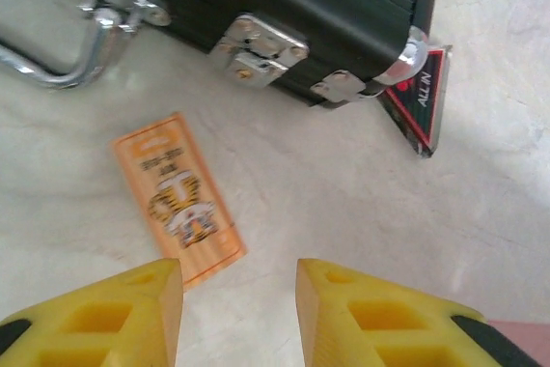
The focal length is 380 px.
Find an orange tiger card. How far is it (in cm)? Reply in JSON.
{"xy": [178, 198], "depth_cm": 13.8}
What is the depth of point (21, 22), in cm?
14.4
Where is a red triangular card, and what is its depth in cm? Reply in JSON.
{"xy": [423, 92], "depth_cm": 20.3}
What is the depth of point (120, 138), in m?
0.135
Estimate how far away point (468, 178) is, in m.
0.213
